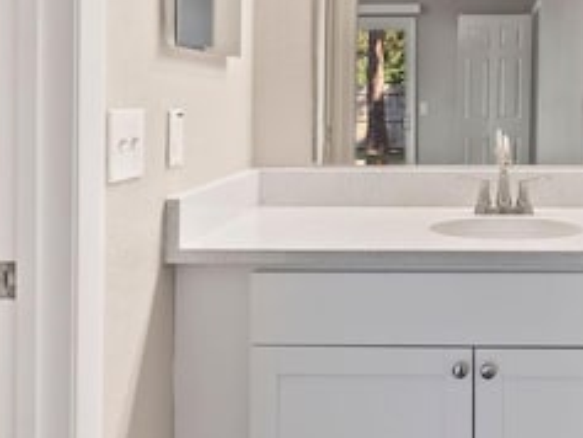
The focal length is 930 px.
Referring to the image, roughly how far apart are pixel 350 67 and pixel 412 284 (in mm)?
838

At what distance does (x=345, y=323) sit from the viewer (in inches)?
67.9

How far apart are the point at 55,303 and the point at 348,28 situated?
1.22m

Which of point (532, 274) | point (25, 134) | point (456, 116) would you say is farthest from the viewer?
point (456, 116)

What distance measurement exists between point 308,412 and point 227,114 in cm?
75

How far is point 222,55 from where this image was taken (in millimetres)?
2085

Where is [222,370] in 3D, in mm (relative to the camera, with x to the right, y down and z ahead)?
(-118, 274, 1802)

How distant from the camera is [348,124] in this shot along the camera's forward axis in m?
2.38

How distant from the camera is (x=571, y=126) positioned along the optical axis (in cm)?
228

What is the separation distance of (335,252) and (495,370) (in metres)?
0.36

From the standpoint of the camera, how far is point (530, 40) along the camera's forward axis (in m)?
2.27

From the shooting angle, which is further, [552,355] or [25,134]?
[552,355]

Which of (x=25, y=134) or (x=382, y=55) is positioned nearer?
(x=25, y=134)

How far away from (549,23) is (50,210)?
1399 millimetres

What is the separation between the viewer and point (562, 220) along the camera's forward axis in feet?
6.90

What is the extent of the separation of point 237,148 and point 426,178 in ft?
1.55

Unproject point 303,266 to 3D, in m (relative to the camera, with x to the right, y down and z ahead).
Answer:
(0.03, 0.08, 1.73)

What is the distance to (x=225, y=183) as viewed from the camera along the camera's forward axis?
6.83 ft

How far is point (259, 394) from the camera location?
5.82ft

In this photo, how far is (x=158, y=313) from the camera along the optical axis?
5.75 feet

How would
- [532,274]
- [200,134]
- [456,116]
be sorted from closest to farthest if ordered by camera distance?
1. [532,274]
2. [200,134]
3. [456,116]

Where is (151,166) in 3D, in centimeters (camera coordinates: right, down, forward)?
(-24, -10, 169)

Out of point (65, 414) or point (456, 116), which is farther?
point (456, 116)
